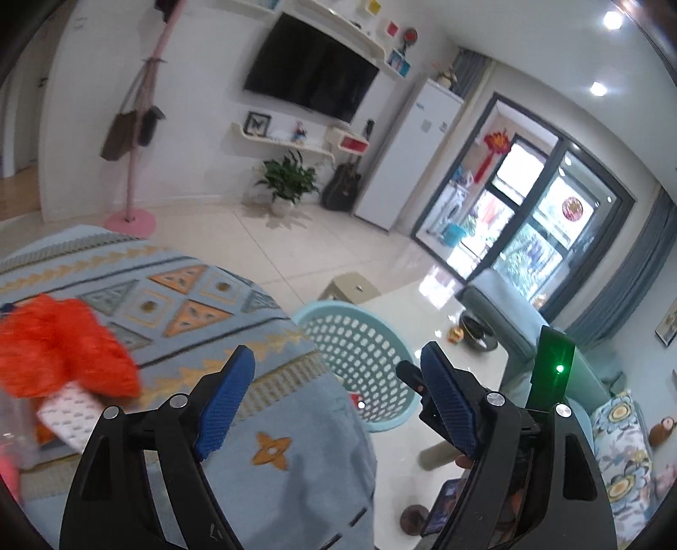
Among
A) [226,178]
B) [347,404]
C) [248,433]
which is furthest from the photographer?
[226,178]

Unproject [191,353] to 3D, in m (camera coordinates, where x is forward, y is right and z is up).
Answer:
(0.221, -0.146, -0.072)

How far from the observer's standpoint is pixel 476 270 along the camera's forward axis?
9.049 ft

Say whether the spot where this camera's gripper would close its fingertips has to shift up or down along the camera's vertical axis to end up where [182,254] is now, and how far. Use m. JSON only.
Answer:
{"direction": "up", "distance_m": 0.069}

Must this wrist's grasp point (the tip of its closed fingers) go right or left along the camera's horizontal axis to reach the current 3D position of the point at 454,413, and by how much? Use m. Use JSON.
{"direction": "right", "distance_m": 0.039}

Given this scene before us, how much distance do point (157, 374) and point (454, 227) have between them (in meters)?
4.17

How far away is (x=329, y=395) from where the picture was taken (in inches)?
10.34

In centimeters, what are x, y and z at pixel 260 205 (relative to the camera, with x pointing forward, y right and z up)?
(208.6, -67.0, 63.8)

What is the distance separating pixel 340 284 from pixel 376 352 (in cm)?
73.2

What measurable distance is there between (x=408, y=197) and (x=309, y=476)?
9.046ft

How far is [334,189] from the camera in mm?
2520

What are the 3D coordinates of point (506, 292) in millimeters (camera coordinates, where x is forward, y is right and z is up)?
(1863, 1406, -99)

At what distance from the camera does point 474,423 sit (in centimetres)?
6.1

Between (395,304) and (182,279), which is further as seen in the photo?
(395,304)

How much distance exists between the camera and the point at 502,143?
3.17 metres

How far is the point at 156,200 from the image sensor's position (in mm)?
1432

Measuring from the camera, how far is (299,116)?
5.747 feet

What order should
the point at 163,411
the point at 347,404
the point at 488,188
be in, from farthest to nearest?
the point at 488,188
the point at 347,404
the point at 163,411

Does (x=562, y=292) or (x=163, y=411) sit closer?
(x=163, y=411)

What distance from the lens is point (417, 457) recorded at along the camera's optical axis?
0.56 meters

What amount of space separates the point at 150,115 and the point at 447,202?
3.57m

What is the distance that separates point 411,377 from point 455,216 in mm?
4241

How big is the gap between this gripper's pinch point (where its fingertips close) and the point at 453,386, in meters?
0.07

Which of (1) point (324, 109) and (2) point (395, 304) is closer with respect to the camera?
(2) point (395, 304)

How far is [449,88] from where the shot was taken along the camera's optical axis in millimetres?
1951

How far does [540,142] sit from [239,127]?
414.9 centimetres

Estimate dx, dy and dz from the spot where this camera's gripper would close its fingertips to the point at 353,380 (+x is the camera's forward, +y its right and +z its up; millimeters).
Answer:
(467, 36, -206)
